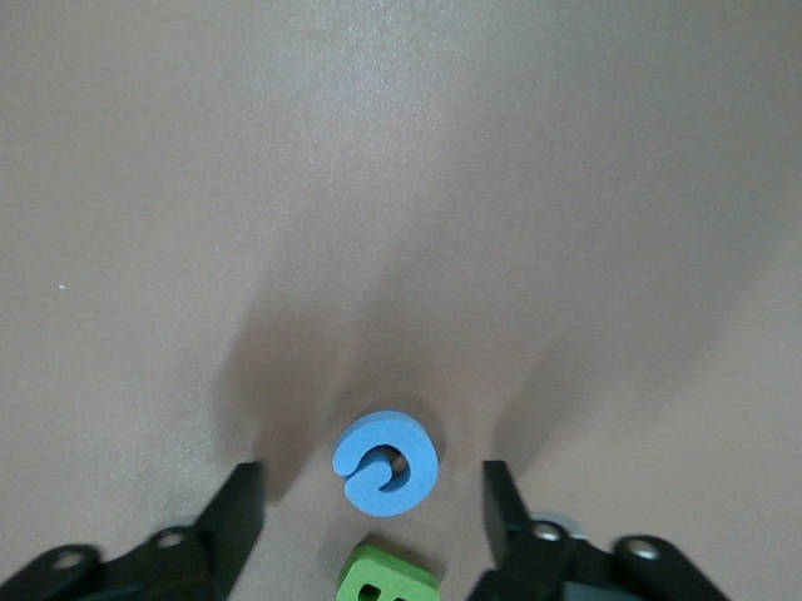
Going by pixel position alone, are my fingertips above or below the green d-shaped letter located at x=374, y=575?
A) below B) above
B
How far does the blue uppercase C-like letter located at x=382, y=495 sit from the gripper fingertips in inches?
0.5 inches
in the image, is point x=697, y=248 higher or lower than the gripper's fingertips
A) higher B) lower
A
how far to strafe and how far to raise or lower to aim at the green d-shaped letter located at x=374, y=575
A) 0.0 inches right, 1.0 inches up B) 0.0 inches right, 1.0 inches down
B
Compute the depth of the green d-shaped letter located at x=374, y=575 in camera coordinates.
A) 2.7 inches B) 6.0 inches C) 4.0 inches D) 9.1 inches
B
